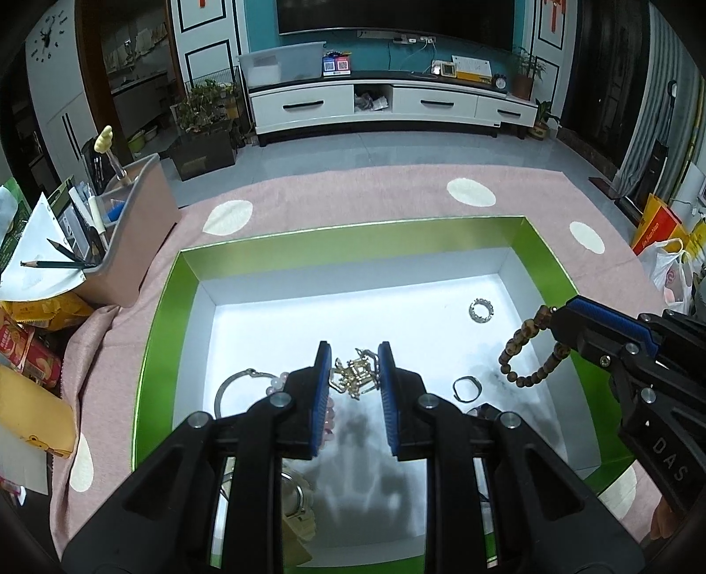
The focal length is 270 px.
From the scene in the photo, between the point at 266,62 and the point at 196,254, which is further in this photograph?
the point at 266,62

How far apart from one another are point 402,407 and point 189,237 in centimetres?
32.1

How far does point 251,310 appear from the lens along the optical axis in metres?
0.222

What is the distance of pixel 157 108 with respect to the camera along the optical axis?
2125mm

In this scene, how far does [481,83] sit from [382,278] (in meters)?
2.068

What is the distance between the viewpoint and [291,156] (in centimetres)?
138.9

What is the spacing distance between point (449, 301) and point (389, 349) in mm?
128

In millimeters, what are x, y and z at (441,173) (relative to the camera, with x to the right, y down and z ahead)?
(132, -157, 364)

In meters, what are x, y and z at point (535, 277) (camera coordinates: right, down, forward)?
(0.147, -0.002, 0.183)

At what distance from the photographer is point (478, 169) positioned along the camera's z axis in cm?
37.6

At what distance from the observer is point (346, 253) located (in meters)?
0.195

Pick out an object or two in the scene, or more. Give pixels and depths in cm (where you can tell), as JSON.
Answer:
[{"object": "silver bangle", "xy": [230, 391]}, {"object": "green-rimmed box", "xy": [353, 245], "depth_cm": 19.1}, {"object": "gold filigree ornament", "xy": [356, 375]}, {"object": "silver studded ring", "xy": [481, 310]}, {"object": "small dark ring", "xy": [467, 387]}, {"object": "plastic bag", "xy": [671, 274]}]

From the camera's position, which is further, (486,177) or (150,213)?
(486,177)

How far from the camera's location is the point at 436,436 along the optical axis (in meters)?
0.064

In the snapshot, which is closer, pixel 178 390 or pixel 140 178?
pixel 178 390

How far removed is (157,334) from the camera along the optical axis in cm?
13.4

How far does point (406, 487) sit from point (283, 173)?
4.499ft

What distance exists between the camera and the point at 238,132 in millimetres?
1420
